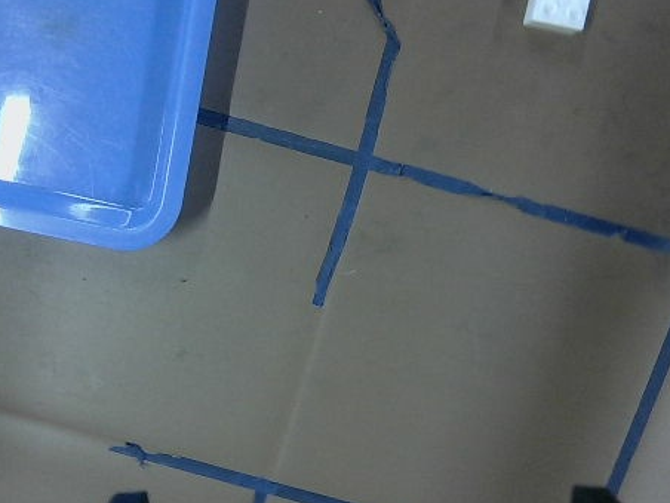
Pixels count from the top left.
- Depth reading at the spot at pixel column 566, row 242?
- 462 mm
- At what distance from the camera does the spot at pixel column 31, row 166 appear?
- 444 mm
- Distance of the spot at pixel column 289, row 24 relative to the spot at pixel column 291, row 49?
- 15 mm
